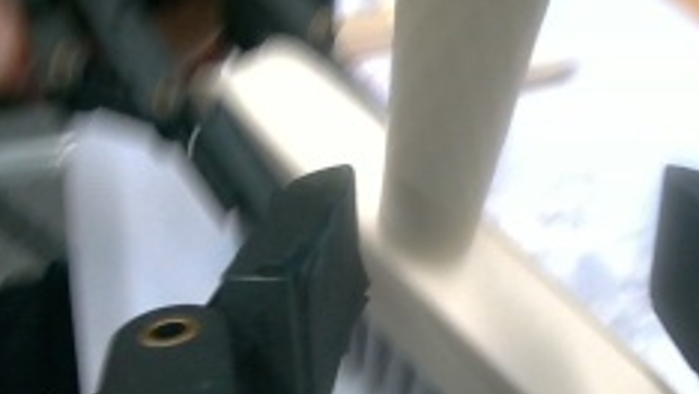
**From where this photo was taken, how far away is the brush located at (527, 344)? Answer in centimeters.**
About 10.7 centimeters.

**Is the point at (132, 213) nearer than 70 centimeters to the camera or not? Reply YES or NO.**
YES.

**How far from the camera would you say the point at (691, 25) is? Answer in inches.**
About 20.2 inches.

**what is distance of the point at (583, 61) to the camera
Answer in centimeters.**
About 46.9 centimeters.

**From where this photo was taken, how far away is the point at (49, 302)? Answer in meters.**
About 0.381 meters.

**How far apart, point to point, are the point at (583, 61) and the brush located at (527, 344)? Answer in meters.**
About 0.411 meters.

